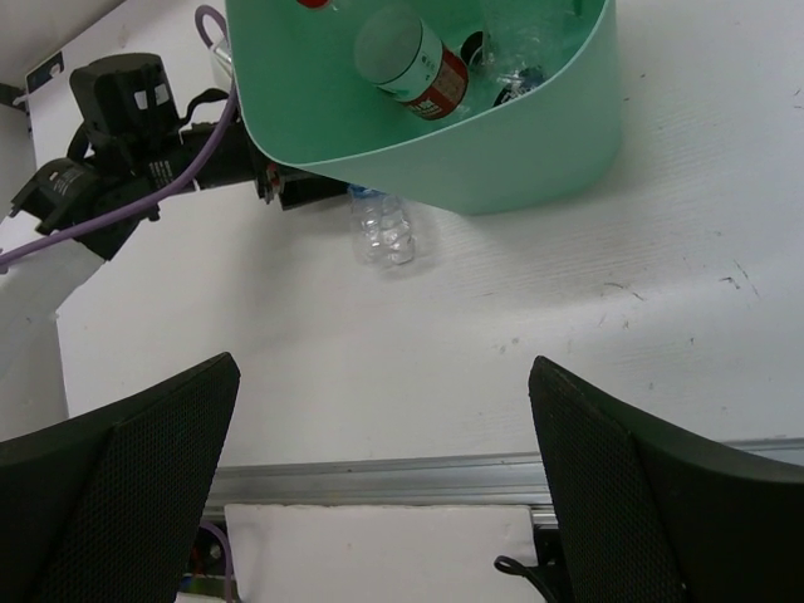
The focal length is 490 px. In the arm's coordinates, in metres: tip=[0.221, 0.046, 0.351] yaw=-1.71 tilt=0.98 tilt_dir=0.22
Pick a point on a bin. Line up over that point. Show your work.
Bin: at (540, 147)
Where the gripper would land: (568, 329)
Gap right in the image ≈ 0.013 m (measured in the arm's xy plane; from this camera angle, the point appears left of the landing spot)
Gap up in the image ≈ 0.112 m
Image right, in the arm's axes = (cos(yaw), sin(yaw)) = (cos(-1.71), sin(-1.71)) = (-0.139, -0.990)
Image up, in the arm's axes = (-sin(yaw), cos(yaw)) = (0.990, -0.139)
Move = gap right × image right + gap up × image up = 0.013 × (-0.139, -0.990) + 0.112 × (0.990, -0.139) = (0.109, -0.028) m
Target = tip + move = (0.221, 0.046) + (0.109, -0.028) = (0.330, 0.018) m
Length of the move = √(0.109² + (-0.028)²) = 0.113 m
Lined up already (within 0.02 m)? 0.113 ≥ 0.02, so no
